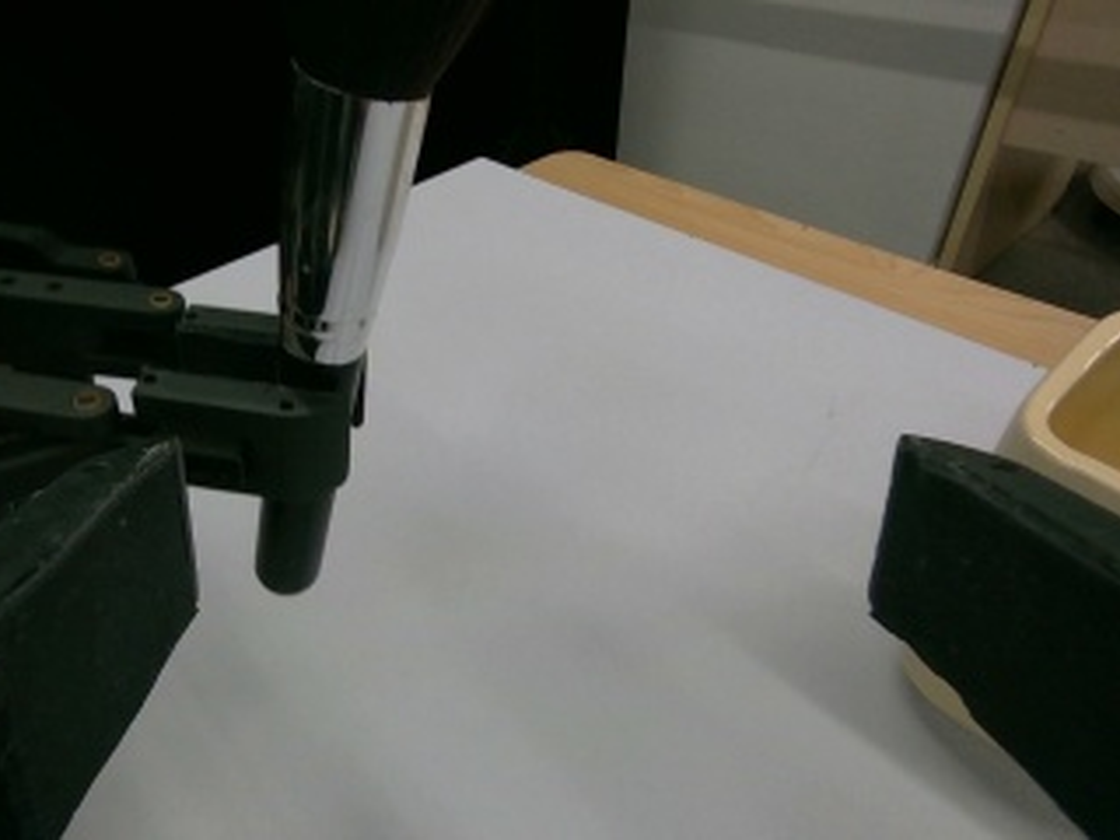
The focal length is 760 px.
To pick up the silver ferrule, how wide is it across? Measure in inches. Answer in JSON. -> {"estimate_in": 0.7}
